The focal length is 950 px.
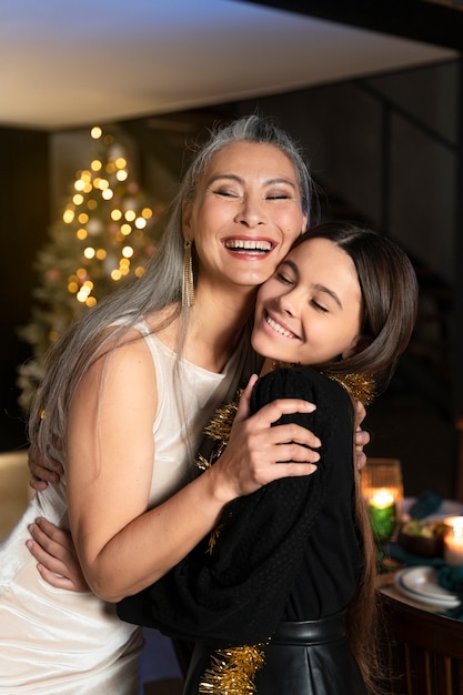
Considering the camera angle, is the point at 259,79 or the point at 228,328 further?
the point at 259,79

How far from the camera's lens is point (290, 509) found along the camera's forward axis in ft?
4.26

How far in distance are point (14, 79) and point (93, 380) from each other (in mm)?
4899

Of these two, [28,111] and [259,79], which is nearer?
[259,79]

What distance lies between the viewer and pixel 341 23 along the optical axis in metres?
4.34

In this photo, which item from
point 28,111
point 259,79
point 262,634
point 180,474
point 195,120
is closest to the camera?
point 262,634

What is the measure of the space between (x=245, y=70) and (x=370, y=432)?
4.30m

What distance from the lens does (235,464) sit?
133cm

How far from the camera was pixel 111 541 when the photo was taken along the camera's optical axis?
1440 millimetres

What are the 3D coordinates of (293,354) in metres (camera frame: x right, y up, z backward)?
(0.10, -0.01, -1.58)

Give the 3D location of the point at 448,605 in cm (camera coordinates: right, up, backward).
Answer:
(48, -57, -210)

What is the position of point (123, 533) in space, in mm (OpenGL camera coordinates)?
(-162, -280, -1430)

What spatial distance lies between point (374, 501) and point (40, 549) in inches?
39.5

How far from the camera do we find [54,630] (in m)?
1.73

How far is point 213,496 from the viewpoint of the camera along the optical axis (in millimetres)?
1350

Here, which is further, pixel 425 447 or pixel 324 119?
pixel 324 119

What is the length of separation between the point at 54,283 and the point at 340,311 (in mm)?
6083

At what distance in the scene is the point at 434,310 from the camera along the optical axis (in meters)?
9.40

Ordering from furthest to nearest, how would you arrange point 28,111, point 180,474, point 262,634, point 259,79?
1. point 28,111
2. point 259,79
3. point 180,474
4. point 262,634

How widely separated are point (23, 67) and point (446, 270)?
601 cm

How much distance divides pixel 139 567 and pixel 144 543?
40 millimetres

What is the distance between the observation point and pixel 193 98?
7047 mm

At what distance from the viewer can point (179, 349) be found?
165 cm
